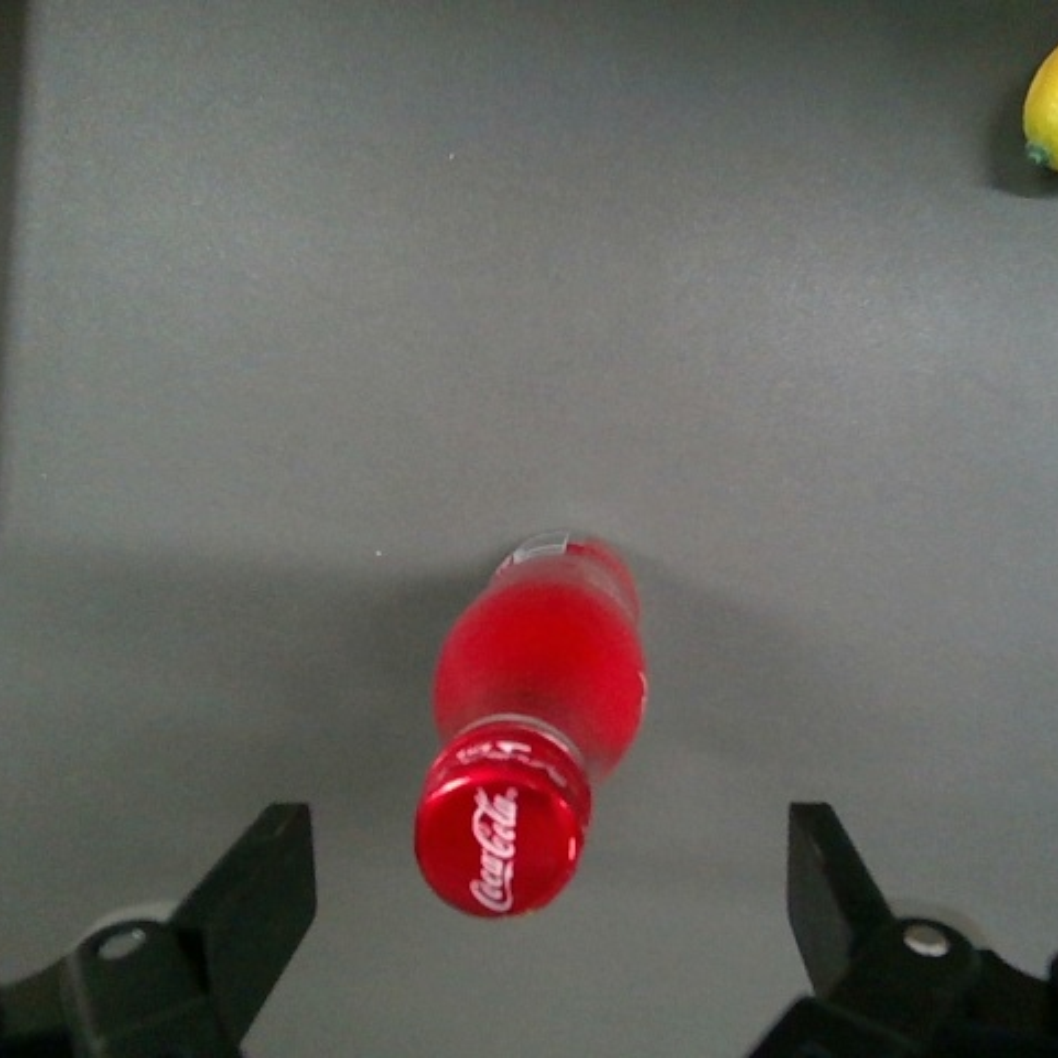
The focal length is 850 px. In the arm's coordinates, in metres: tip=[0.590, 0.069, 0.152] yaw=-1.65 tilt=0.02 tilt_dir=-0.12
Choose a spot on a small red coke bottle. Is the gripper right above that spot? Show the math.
Small red coke bottle: pixel (543, 684)
Where the gripper would land: (541, 821)
Gap right in the image ≈ 0.000 m
Gap up in the image ≈ 0.022 m
Image right, in the arm's axes = (cos(yaw), sin(yaw)) = (cos(-1.65), sin(-1.65)) = (-0.079, -0.997)
Image up, in the arm's axes = (-sin(yaw), cos(yaw)) = (0.997, -0.079)
Move = gap right × image right + gap up × image up = 0.000 × (-0.079, -0.997) + 0.022 × (0.997, -0.079) = (0.022, -0.002) m
Goal = tip + move = (0.590, 0.069) + (0.022, -0.002) = (0.612, 0.067) m
Distance to move = √(0.022² + (-0.002)²) = 0.022 m
Lined up (within 0.02 m)? 0.022 ≥ 0.02, so no
